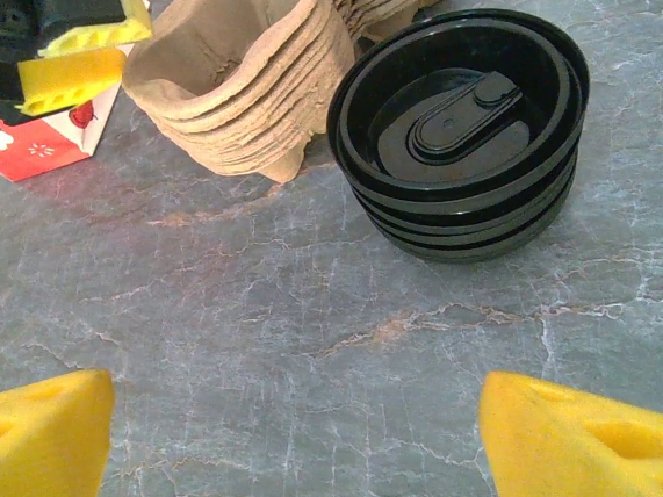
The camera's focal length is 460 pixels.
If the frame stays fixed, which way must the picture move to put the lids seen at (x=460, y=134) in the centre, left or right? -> Left.
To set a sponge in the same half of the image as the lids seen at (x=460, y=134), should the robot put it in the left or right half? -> Right.
